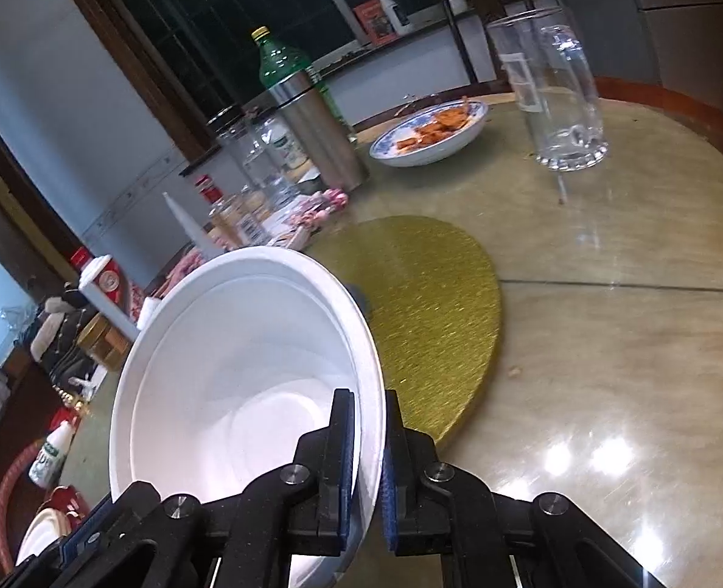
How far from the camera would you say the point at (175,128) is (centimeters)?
about 144 cm
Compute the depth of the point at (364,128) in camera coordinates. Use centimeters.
about 86 cm
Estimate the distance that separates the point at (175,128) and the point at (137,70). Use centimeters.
about 35 cm
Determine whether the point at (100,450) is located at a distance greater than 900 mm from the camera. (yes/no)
no
